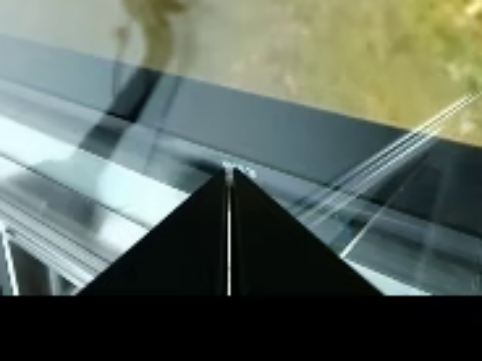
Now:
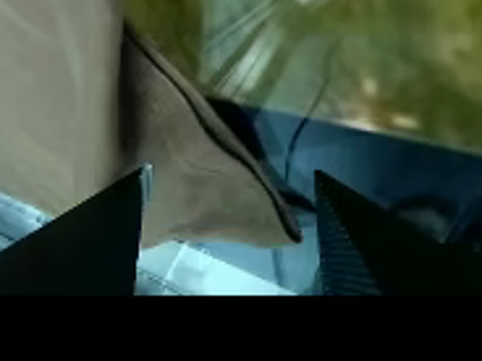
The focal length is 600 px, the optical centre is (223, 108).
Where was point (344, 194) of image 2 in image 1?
on the gripper
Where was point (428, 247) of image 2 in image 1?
on the gripper
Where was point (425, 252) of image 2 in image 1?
on the gripper
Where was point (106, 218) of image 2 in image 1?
on the gripper
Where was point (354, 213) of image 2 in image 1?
on the gripper
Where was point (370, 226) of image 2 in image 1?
on the gripper
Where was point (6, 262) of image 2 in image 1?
on the gripper
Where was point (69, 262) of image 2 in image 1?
on the gripper
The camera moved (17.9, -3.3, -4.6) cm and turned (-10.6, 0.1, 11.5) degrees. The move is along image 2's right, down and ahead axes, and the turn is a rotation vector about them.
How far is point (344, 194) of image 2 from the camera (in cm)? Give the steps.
In image 1: it moves with the camera, so can't triangulate
Estimated depth ≈ 18.0 cm
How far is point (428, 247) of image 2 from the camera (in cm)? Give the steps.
In image 1: it moves with the camera, so can't triangulate
Estimated depth ≈ 14.4 cm
